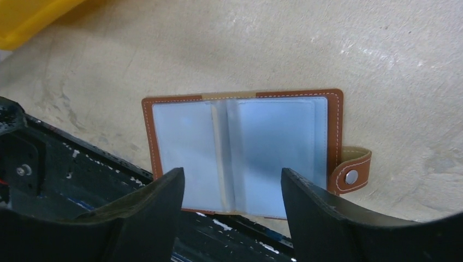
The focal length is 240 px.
Operator: What distance is the card holder at pixel (233, 136) from the robot's fingertips? No need to be exact. Tell me briefly.
Robot: 40 mm.
